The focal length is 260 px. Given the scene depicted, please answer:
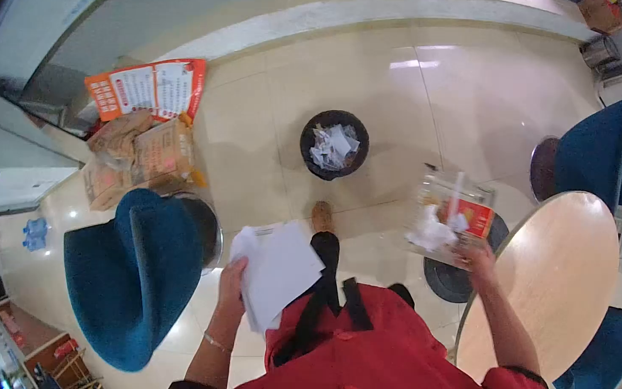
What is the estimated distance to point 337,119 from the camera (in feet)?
3.34

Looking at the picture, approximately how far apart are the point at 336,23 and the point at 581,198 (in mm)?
1286

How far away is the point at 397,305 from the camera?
1.521 ft

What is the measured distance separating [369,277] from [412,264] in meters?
0.26

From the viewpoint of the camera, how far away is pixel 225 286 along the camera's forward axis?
0.44 metres

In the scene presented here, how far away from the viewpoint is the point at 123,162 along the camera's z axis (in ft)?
3.93

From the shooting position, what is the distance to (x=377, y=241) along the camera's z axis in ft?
4.07

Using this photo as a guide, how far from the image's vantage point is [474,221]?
0.44 metres

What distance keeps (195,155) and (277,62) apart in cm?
66.6

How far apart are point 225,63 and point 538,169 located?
183.6 centimetres

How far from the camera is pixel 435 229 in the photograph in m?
0.45

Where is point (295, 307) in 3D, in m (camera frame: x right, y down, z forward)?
(-0.037, 0.220, 0.479)

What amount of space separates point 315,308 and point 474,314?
0.40 meters

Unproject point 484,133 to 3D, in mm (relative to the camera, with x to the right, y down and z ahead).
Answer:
(892, -329, 1117)

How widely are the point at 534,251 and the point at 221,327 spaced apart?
745 mm

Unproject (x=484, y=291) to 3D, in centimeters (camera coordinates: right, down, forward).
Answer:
(31.8, 18.5, 38.7)

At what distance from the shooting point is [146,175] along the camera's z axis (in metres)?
1.14

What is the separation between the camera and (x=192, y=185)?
126.1 centimetres
